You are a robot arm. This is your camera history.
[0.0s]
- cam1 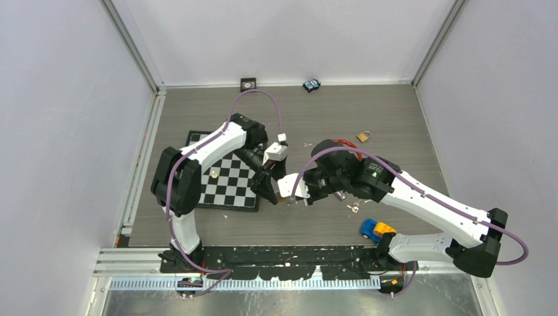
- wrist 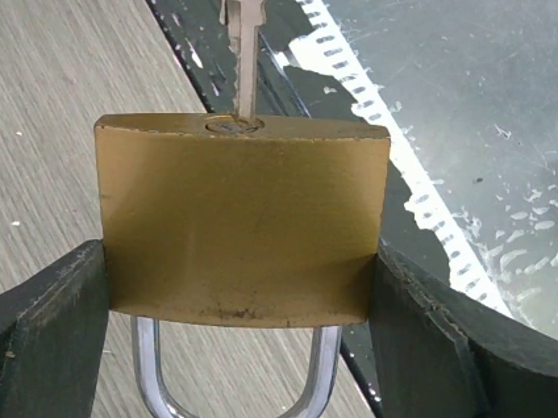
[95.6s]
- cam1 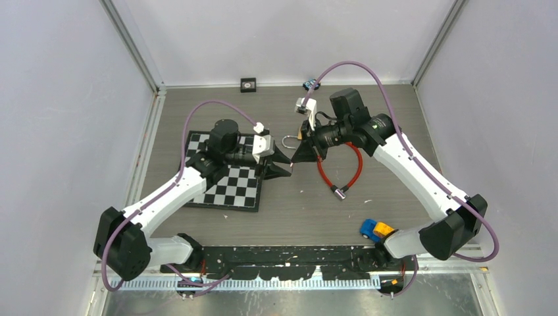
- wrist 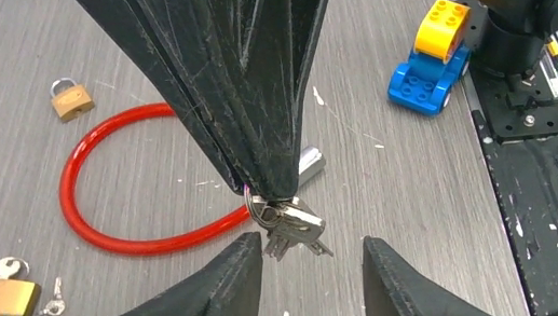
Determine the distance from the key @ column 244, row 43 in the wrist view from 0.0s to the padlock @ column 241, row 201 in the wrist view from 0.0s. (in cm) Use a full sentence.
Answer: The segment joining the key @ column 244, row 43 in the wrist view from 0.0s and the padlock @ column 241, row 201 in the wrist view from 0.0s has a length of 3.4 cm.
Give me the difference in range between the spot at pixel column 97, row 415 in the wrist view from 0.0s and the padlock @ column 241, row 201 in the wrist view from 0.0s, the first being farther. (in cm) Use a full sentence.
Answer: With the padlock @ column 241, row 201 in the wrist view from 0.0s set to zero depth, the spot at pixel column 97, row 415 in the wrist view from 0.0s sits at 14.0 cm.
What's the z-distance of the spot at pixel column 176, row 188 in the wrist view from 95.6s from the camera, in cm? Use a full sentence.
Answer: The spot at pixel column 176, row 188 in the wrist view from 95.6s has a depth from the camera of 45.2 cm.
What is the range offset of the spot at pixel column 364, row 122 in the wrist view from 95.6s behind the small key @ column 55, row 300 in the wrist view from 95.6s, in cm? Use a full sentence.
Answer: The depth offset of the spot at pixel column 364, row 122 in the wrist view from 95.6s relative to the small key @ column 55, row 300 in the wrist view from 95.6s is 6.4 cm.
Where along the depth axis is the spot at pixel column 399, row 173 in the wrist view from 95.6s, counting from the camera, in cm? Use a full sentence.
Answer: Relative to the camera, the spot at pixel column 399, row 173 in the wrist view from 95.6s sits at a depth of 42.9 cm.
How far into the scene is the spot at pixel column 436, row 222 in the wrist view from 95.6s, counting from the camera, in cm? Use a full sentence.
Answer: The image puts the spot at pixel column 436, row 222 in the wrist view from 95.6s at a depth of 39.6 cm.
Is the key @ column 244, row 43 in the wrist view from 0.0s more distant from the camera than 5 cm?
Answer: yes
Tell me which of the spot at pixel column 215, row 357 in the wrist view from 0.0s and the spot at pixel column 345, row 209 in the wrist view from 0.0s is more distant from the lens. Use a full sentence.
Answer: Looking at the spot at pixel column 215, row 357 in the wrist view from 0.0s and the spot at pixel column 345, row 209 in the wrist view from 0.0s, the one further back is the spot at pixel column 215, row 357 in the wrist view from 0.0s.
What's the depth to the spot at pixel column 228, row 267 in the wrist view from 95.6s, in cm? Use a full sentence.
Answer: From the look of it, the spot at pixel column 228, row 267 in the wrist view from 95.6s is 11.3 cm from the camera.
